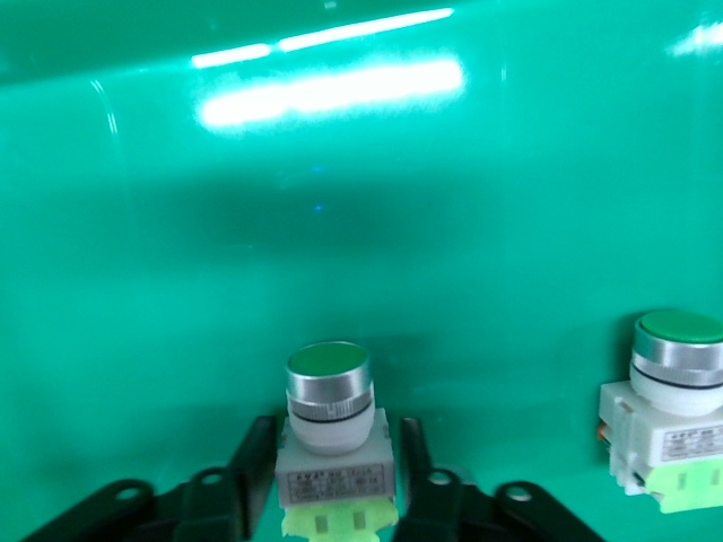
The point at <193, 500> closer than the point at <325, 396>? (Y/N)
Y
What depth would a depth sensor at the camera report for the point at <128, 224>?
5.3 in
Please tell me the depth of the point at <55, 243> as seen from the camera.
5.3 in
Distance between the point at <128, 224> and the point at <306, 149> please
2.4 in
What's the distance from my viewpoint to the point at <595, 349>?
6.3 in
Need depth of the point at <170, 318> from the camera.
5.7 in
